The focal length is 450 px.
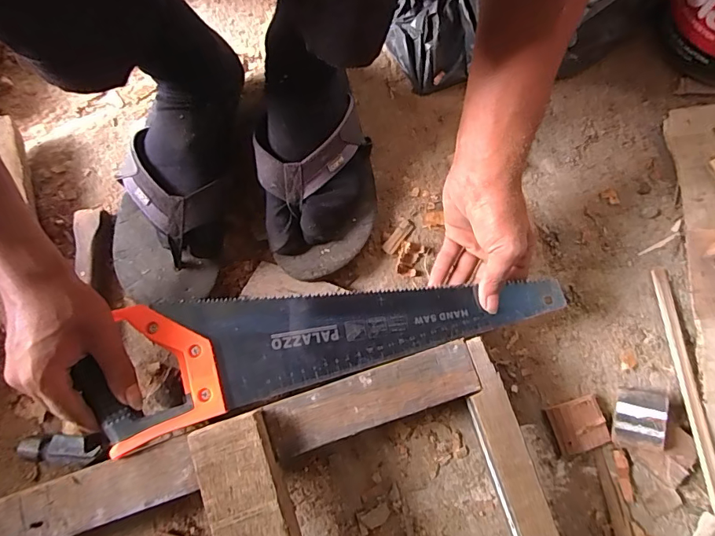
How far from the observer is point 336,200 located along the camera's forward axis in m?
0.43

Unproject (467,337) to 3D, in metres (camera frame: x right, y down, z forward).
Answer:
(0.096, 0.061, 0.391)

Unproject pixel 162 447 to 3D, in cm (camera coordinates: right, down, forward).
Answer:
(-16.4, 15.0, 37.4)

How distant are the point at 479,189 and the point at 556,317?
7.02 inches

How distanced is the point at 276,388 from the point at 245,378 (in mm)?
28

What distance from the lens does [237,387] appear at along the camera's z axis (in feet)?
1.27

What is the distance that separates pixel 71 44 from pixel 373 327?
0.30 metres

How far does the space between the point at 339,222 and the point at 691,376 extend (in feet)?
1.22

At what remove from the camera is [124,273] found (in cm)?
44.3

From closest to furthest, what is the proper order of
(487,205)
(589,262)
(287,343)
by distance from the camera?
(487,205) → (287,343) → (589,262)

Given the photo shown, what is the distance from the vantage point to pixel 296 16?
278 mm

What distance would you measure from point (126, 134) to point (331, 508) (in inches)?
17.76

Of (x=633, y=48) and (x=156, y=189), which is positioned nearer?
(x=156, y=189)

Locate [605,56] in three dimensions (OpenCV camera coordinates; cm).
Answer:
(27.9, -23.7, 50.3)

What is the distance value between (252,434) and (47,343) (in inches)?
6.60

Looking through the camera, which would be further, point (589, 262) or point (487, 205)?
point (589, 262)

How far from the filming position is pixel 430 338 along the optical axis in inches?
15.46

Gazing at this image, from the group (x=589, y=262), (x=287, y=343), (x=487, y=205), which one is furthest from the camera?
(x=589, y=262)

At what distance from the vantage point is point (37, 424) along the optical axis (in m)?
0.43

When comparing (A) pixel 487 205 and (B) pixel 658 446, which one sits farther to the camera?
(B) pixel 658 446

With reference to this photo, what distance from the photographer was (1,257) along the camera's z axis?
330 millimetres

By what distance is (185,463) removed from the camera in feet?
1.22

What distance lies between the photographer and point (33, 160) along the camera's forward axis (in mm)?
494
